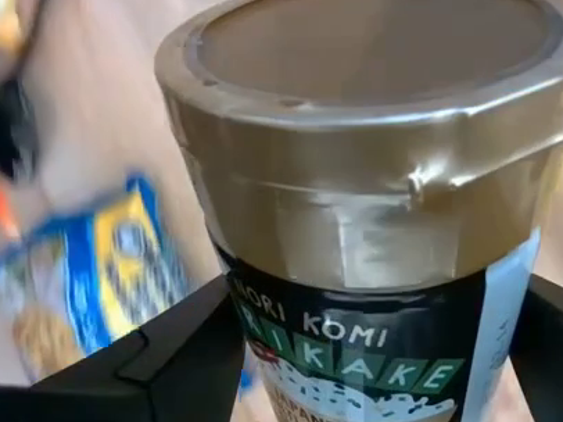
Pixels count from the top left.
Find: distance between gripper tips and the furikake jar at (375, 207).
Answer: Approximately 0.062 meters
